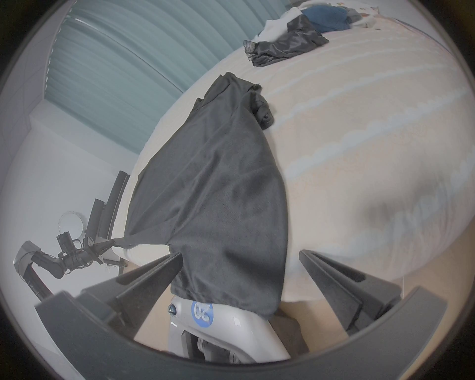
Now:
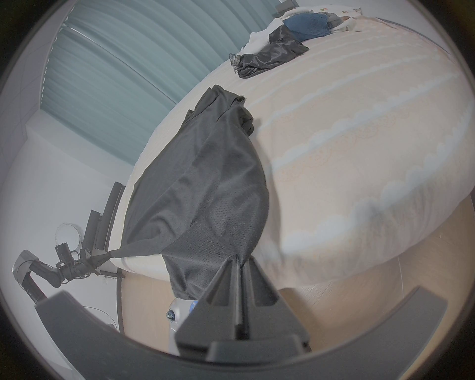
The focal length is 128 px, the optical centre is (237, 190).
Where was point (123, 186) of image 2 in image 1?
[128, 175]
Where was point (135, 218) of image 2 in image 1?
[139, 210]
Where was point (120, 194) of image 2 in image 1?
[124, 184]
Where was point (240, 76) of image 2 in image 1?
[255, 64]
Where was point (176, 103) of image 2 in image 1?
[183, 91]
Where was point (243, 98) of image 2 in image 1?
[259, 87]
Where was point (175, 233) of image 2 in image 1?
[182, 232]
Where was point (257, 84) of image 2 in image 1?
[275, 74]
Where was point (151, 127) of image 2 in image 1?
[157, 116]
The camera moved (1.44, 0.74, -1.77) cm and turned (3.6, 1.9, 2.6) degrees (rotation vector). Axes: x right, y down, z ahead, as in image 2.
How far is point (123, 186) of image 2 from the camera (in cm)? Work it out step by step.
Same point in image 1: (128, 175)
Lens distortion: too large to triangulate
Depth by eye ≈ 183.1 cm
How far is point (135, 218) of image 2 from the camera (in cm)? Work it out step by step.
Same point in image 1: (139, 210)
Lens distortion: too large to triangulate
Depth by eye ≈ 33.3 cm
